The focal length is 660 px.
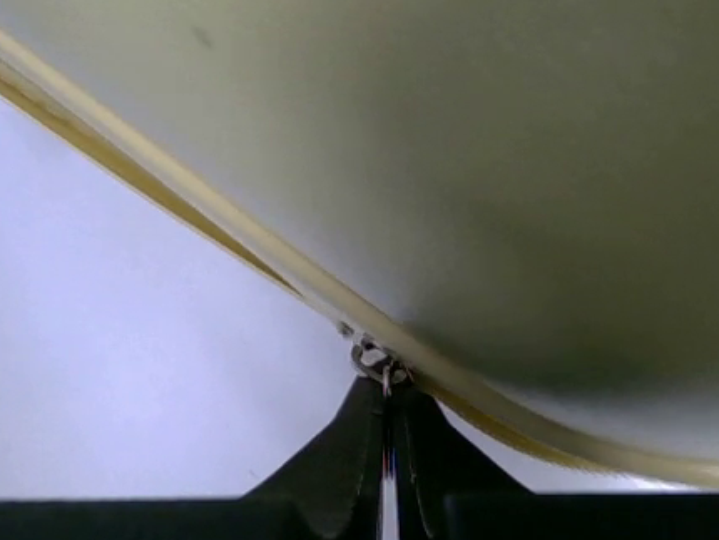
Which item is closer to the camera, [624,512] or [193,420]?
[624,512]

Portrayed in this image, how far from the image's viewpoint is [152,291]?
0.281m

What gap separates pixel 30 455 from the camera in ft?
0.929

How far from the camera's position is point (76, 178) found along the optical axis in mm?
307

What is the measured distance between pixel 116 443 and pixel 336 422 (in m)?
0.194

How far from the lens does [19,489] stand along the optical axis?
0.281 m

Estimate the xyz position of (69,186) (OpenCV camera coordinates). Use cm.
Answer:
(-13.1, -3.8, 30.8)

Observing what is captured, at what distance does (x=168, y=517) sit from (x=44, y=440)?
0.931 feet

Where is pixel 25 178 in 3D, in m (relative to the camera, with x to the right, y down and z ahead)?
(-0.156, -0.043, 0.317)

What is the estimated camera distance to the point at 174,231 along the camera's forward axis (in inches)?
11.16

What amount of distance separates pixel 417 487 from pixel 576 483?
146 mm

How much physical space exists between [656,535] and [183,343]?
0.835 ft

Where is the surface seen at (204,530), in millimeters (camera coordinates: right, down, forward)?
(-8, 13, 33)

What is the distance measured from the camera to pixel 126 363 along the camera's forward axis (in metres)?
0.278

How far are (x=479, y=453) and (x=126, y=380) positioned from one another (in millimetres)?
216

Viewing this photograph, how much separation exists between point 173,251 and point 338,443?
0.201m

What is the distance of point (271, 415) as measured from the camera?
0.251 meters

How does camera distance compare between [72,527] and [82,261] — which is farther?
[82,261]

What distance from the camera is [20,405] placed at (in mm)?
290

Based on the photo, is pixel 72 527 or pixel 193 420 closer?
pixel 72 527

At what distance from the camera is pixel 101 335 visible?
0.934 ft
